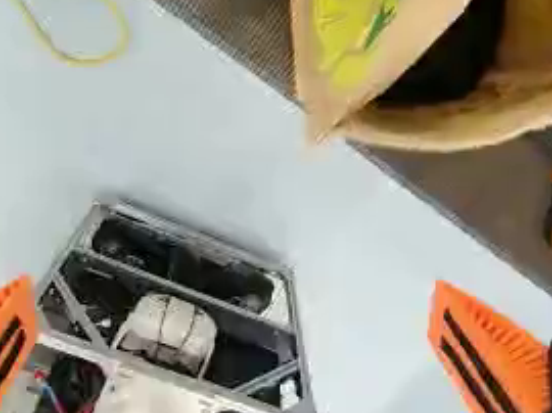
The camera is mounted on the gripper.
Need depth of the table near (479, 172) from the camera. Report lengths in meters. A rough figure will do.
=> About 0.59 meters from the camera.
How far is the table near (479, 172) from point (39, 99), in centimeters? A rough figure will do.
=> I'd say 100 centimeters.
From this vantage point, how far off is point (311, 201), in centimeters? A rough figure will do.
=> Point (311, 201) sits about 130 centimeters away.
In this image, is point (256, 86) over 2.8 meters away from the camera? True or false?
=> False
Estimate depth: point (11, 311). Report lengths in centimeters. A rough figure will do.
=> 15 centimeters from the camera.
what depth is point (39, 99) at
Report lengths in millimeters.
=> About 1141 millimeters.
